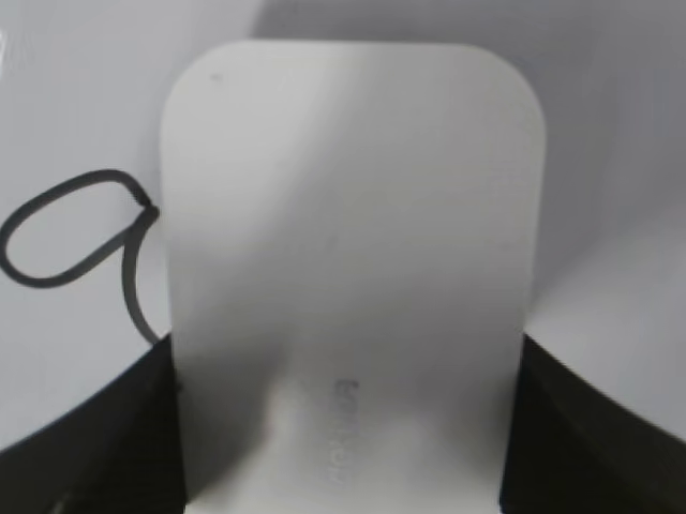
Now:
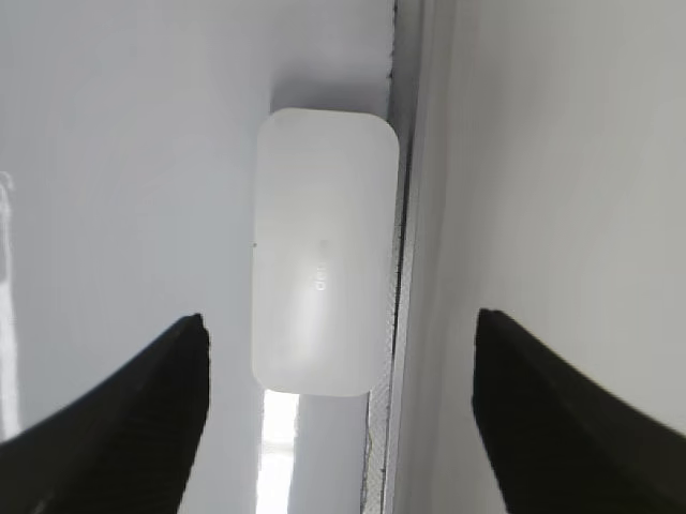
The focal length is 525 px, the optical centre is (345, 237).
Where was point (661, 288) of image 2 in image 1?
out of view
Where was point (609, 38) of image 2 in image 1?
out of view
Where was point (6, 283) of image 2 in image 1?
out of view
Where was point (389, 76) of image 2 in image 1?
out of view
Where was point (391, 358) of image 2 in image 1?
out of view
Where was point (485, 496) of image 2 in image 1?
out of view
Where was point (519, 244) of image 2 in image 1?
out of view
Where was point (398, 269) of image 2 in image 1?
out of view
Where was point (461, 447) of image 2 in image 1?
out of view
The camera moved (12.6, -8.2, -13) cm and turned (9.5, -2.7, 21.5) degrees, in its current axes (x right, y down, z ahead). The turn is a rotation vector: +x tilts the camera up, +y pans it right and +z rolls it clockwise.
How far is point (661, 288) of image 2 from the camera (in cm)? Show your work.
Same point in image 1: out of view, so can't triangulate
Depth by eye: about 26.0 cm
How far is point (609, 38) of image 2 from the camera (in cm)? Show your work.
Same point in image 1: out of view, so can't triangulate
Depth by eye: about 23.5 cm
